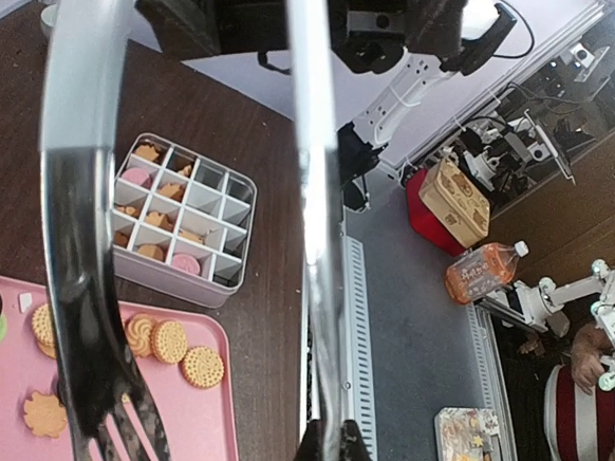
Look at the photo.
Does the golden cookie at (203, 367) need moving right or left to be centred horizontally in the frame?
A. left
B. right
B.
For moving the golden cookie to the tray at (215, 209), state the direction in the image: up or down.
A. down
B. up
B.
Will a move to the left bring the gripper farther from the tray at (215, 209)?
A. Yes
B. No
B.
